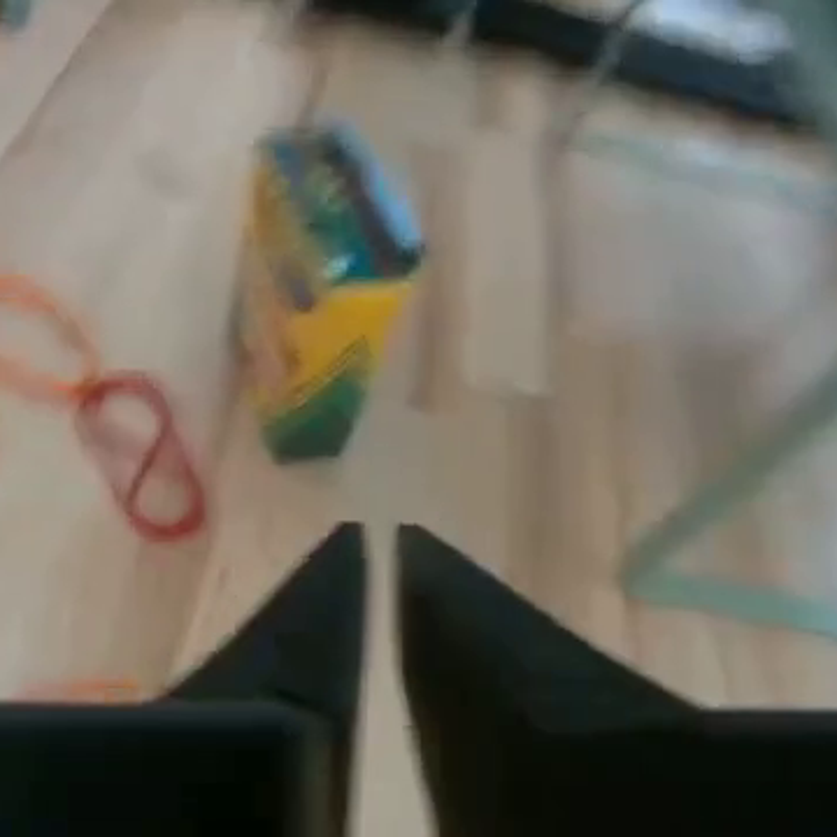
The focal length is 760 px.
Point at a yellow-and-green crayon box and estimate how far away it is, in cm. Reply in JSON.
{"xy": [335, 245], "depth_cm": 21.8}
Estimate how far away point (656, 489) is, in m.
0.32
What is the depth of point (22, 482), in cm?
26.4
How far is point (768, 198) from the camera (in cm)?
47.8
